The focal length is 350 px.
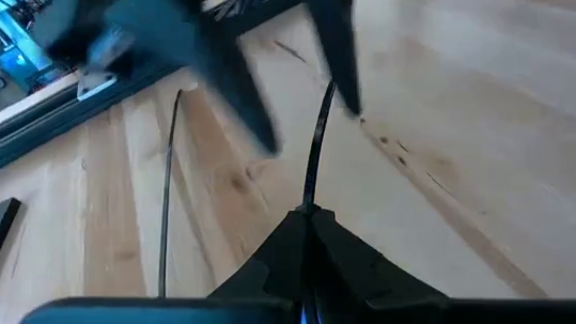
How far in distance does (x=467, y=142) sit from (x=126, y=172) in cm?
27.0

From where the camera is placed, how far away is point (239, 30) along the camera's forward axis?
0.410 meters

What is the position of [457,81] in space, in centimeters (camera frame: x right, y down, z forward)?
(12.0, -5.7, 24.8)

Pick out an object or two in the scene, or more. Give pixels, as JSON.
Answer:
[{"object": "thin black zip tie strap", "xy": [314, 154]}]

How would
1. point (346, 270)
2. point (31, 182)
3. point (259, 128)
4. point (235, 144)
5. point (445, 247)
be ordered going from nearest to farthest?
point (346, 270), point (259, 128), point (445, 247), point (235, 144), point (31, 182)

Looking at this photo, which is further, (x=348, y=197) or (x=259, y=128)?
(x=348, y=197)

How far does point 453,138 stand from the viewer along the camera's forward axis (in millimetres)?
217

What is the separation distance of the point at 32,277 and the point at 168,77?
0.246 meters

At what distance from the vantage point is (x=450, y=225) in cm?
18.4

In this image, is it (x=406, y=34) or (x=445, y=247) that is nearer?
(x=445, y=247)

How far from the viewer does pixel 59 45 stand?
14.8 cm

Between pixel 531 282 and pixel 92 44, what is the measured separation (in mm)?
221

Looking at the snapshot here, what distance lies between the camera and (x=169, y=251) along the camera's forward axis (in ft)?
0.749

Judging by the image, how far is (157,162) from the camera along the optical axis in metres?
0.301

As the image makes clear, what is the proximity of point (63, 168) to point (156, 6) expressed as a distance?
0.283m

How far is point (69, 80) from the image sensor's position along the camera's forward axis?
47.0 centimetres

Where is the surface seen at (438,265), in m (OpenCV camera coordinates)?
(0.074, 0.051, 0.172)

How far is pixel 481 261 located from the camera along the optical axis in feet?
0.549
